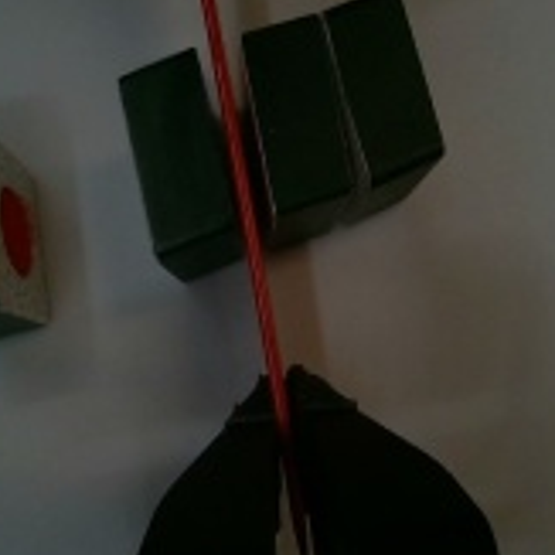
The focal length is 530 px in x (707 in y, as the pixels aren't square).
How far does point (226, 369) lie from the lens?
15.6cm

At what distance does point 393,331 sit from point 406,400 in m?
0.016

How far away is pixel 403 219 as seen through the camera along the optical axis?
0.536 ft

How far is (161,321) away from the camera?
0.157 m

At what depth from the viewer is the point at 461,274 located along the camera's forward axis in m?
0.161

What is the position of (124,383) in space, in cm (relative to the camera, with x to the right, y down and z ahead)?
(-4.5, 2.4, 15.5)

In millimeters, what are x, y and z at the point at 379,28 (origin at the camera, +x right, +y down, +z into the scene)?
(25, -46, 133)

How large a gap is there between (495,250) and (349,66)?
0.067m

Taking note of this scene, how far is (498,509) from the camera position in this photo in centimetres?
15.1

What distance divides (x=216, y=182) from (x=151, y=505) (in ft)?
0.245

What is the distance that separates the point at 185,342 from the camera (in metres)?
0.157

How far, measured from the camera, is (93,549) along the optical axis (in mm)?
148

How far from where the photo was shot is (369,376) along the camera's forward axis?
0.513 ft

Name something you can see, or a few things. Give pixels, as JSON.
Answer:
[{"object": "thin red toy knife", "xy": [246, 226]}]

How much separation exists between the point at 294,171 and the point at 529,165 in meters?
0.086
